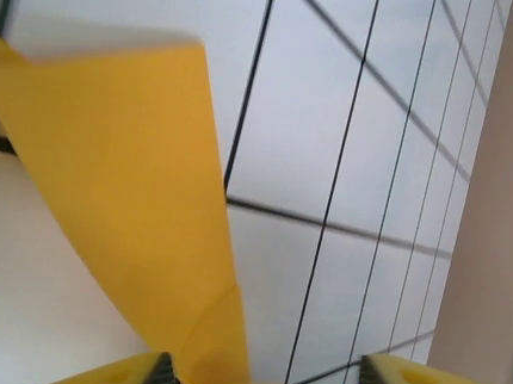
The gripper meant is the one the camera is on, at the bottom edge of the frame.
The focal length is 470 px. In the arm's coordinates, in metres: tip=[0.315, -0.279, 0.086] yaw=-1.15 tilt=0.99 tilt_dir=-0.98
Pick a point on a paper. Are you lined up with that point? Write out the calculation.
Paper: at (111, 131)
Where the gripper would land, going straight down: (43, 277)
Offset right in the picture ≈ 0.027 m
Offset up in the picture ≈ 0.037 m
Picture right, in the arm's axes = (cos(yaw), sin(yaw)) = (cos(-1.15), sin(-1.15)) = (0.408, -0.913)
Picture up, in the arm's axes = (-sin(yaw), cos(yaw)) = (0.913, 0.408)
Move = offset right · picture right + offset up · picture up = 0.027 · (0.408, -0.913) + 0.037 · (0.913, 0.408) = (0.045, -0.010) m
Target = tip + move = (0.315, -0.279) + (0.045, -0.010) = (0.360, -0.289) m
Length of the move = √(0.045² + (-0.010)²) = 0.046 m
Lined up (within 0.02 m)? 0.046 ≥ 0.02, so no
